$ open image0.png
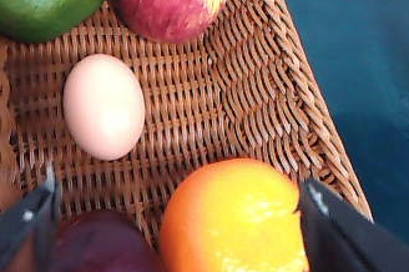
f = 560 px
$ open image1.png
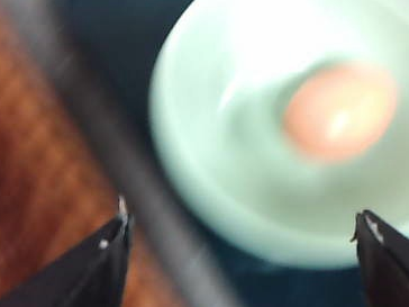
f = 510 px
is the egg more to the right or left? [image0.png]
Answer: Left
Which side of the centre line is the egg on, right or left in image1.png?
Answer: Right
